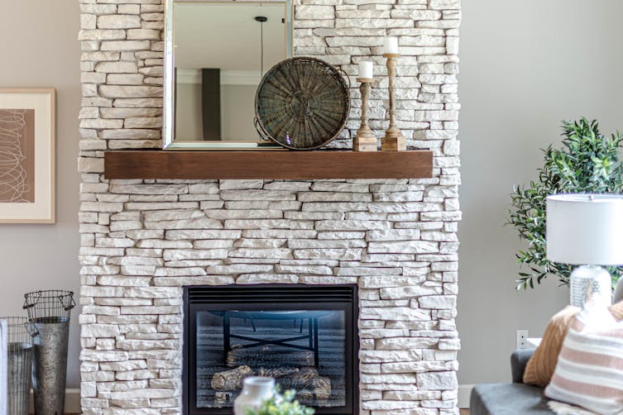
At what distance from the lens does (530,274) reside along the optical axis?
13.9 ft

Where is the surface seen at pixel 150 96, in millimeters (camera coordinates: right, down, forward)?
(-747, -516, 3821)

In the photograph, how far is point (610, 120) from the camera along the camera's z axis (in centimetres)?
430

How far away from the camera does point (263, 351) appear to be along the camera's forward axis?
3.93 m

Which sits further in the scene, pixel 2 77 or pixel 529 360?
pixel 2 77

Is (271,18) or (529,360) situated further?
(271,18)

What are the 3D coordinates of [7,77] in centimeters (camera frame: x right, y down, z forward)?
(-156, -67, 424)

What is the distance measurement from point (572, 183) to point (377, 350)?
3.88 ft

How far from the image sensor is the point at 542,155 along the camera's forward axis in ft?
14.1

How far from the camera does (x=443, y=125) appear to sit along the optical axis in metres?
3.84

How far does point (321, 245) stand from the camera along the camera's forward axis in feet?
12.7

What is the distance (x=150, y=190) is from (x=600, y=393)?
2143 millimetres

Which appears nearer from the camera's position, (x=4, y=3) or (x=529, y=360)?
(x=529, y=360)

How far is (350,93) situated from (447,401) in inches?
59.7

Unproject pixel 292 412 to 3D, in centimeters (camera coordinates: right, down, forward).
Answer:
(-5, 53, 214)

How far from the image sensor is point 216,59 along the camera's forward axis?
3.77 metres

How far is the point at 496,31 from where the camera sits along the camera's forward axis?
4265 millimetres

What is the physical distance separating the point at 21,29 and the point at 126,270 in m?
1.41

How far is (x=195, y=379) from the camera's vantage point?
3.91 meters

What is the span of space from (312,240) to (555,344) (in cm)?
128

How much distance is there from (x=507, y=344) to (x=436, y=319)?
686 mm
